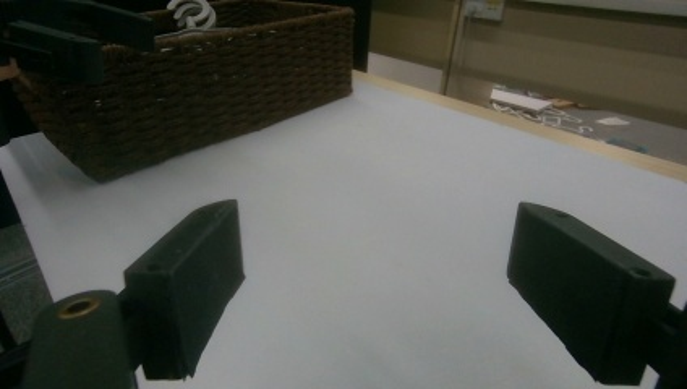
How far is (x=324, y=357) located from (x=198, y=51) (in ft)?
1.063

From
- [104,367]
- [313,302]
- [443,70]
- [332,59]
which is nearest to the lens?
[104,367]

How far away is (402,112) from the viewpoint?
506mm

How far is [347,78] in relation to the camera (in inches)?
21.25

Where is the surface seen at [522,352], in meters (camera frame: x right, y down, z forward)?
(0.108, 0.095, 0.210)

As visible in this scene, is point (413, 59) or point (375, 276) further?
point (413, 59)

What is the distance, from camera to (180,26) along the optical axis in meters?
0.559

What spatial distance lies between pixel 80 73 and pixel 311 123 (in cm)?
29.7

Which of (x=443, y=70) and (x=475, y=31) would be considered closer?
(x=475, y=31)

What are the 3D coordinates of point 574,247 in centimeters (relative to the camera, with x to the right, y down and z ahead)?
(5.1, 1.2, 7.8)

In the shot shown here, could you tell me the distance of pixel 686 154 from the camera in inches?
67.05

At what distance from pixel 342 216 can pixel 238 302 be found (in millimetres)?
116

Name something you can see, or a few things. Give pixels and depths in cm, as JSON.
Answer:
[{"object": "basket", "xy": [211, 83], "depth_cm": 38.9}]

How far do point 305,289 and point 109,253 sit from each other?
0.522 feet

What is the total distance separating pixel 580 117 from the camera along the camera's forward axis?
208.6cm

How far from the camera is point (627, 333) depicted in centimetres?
6.8

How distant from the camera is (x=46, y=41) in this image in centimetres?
18.9

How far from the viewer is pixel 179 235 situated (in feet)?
0.256
